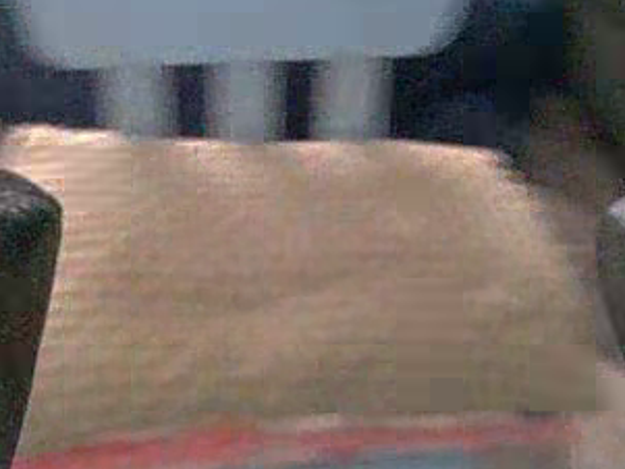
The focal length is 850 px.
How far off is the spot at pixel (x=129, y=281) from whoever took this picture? Its depth is about 55.4cm.
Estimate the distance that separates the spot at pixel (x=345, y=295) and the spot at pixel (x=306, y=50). Best guess: 20.9cm.
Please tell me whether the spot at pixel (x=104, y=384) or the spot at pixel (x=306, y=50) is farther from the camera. The spot at pixel (x=306, y=50), I'd say.
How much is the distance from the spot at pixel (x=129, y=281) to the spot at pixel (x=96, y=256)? 3.1cm or so.
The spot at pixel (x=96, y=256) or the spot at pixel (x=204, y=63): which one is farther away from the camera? The farther one is the spot at pixel (x=204, y=63).
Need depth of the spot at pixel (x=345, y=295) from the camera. Around 56.7cm.
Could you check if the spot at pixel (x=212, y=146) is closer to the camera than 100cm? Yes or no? yes
